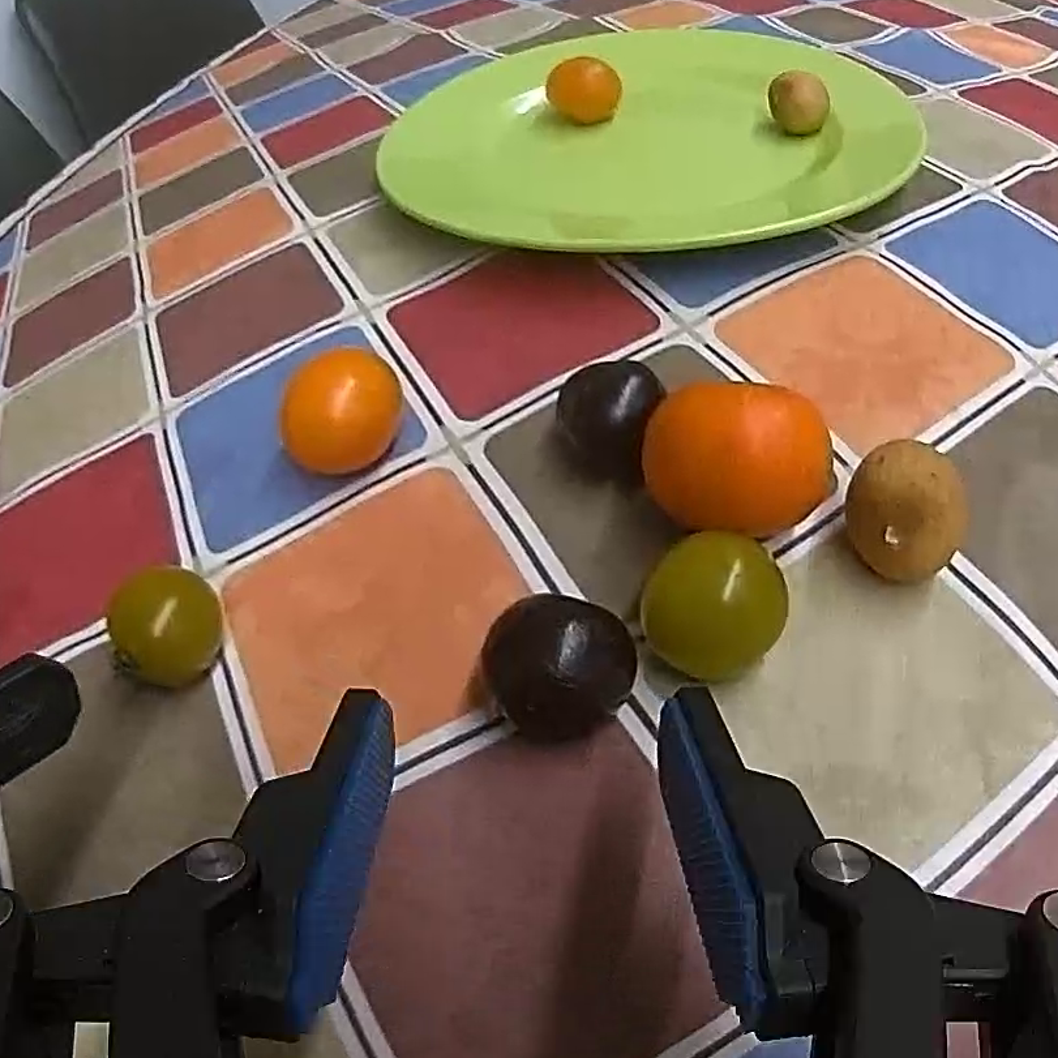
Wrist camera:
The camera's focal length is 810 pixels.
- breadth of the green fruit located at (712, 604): 3 cm
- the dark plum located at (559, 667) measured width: 3 cm
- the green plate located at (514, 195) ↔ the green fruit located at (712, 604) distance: 19 cm
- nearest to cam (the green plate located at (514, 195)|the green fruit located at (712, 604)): the green fruit
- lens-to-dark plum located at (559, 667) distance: 14 cm
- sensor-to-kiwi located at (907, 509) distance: 14 cm
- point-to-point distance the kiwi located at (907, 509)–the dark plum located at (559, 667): 7 cm
